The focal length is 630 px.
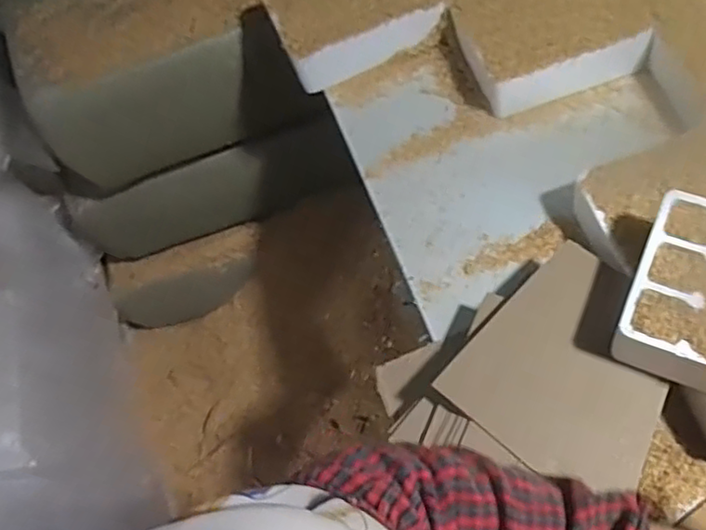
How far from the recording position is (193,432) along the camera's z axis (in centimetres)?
163.6

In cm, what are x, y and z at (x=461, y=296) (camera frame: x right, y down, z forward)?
(14.3, 4.2, 79.9)

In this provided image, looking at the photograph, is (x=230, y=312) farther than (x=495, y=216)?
Yes

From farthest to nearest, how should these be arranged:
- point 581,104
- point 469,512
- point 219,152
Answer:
point 219,152 → point 581,104 → point 469,512

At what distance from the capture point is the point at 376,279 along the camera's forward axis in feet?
4.99

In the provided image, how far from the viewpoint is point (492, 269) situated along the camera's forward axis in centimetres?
80.3

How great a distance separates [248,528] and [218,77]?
107.9 cm

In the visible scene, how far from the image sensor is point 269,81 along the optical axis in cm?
125.0

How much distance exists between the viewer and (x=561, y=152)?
0.88 meters

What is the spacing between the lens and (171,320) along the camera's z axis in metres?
1.73

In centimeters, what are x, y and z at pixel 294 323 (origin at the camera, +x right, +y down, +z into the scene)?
(-13.4, 15.0, 158.9)

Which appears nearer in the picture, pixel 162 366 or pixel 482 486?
pixel 482 486

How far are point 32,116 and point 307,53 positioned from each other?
1.849ft

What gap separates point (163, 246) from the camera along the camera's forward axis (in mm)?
1576

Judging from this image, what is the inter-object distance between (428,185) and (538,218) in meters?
0.17

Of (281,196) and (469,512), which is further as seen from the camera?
(281,196)

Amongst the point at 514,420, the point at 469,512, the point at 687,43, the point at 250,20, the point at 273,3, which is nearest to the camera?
the point at 469,512

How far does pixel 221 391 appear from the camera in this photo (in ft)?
5.25

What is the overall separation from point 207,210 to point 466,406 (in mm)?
1019

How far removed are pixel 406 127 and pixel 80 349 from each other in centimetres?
84.2

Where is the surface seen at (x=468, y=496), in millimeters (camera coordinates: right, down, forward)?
(73, 146, 375)

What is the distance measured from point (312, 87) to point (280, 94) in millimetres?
276

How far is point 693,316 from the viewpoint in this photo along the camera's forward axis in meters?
0.56
